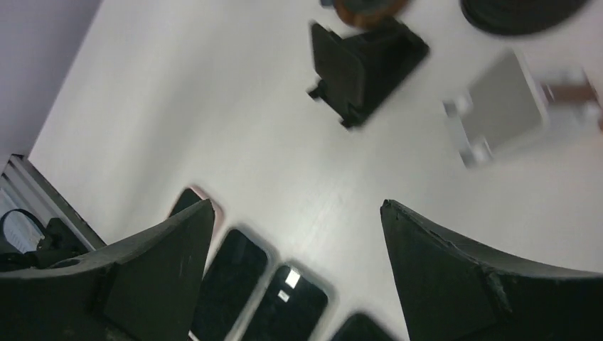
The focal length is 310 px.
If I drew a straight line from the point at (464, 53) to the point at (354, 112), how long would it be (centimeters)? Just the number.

12.4

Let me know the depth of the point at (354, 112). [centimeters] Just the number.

32.5

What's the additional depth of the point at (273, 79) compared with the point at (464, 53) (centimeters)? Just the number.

8.6

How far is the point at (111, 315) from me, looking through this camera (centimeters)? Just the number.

6.9

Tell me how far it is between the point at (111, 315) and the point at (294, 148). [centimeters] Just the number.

30.8

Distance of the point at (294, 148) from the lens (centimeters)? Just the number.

36.9

